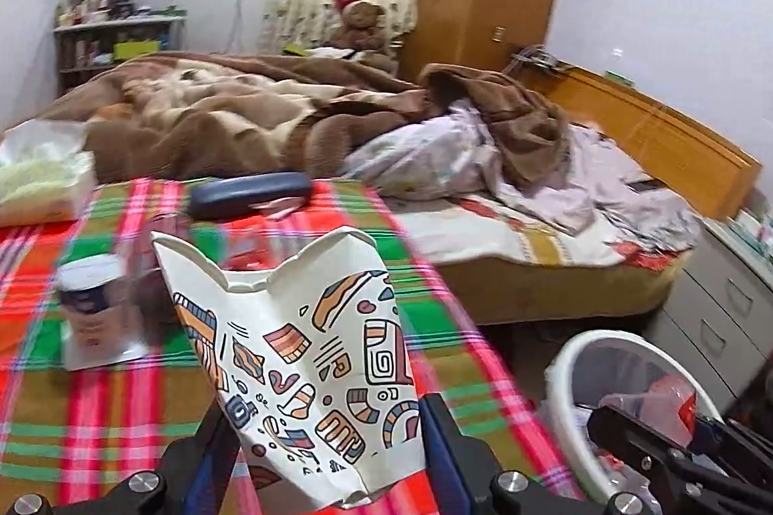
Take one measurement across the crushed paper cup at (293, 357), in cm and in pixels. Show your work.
Physical size ~ 5.4 cm
Endpoints: (212, 386), (399, 321)
Apparent size = sqrt((399 - 212)**2 + (386 - 321)**2) = 198 px
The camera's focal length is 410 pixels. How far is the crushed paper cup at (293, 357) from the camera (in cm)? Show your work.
Depth = focal length * physical size / apparent size = 410 * 5.4 / 198 = 11.2 cm
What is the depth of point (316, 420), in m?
0.107
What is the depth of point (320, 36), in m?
2.260
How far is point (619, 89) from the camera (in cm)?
129.1
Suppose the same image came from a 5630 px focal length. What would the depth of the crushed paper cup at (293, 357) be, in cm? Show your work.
Depth = focal length * physical size / apparent size = 5630 * 5.4 / 198 = 153.5 cm
